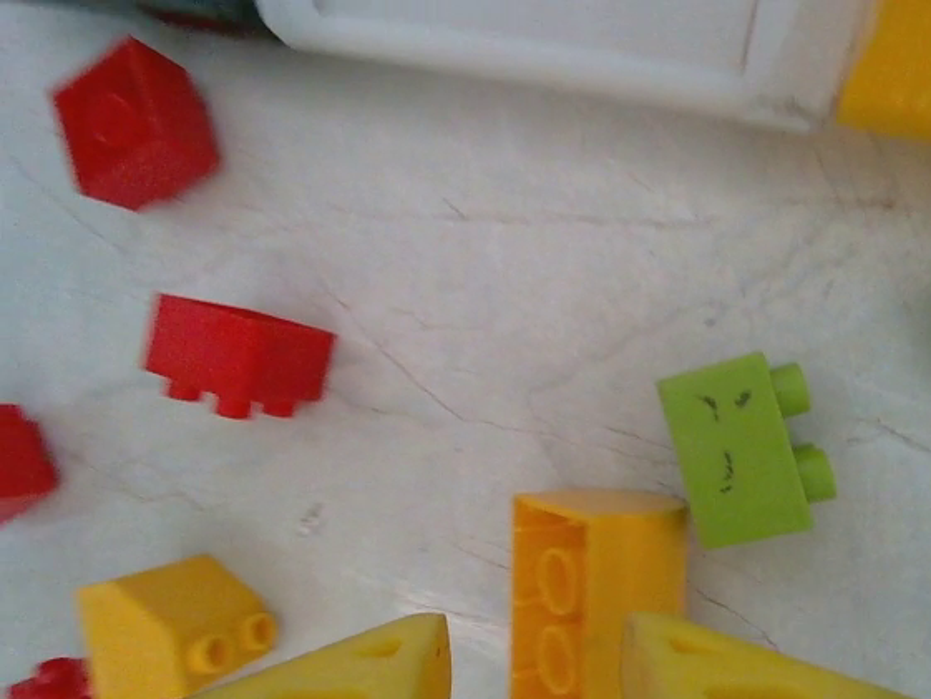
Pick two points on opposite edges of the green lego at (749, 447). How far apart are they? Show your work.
True size ≈ 3.1 cm
Edges: (726, 362), (773, 535)
Size in the image = √((773 − 726)² + (535 − 362)²) = 179 px
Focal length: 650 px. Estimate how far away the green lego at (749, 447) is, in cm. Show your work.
Distance from the camera = focal length × true size ÷ size in the image = 650 × 3.1 ÷ 179 = 11.3 cm
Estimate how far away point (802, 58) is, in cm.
10.3
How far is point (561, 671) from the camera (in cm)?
12.4
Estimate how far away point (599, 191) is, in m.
0.153
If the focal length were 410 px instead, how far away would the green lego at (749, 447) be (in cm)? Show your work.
Distance from the camera = focal length × true size ÷ size in the image = 410 × 3.1 ÷ 179 = 7.1 cm
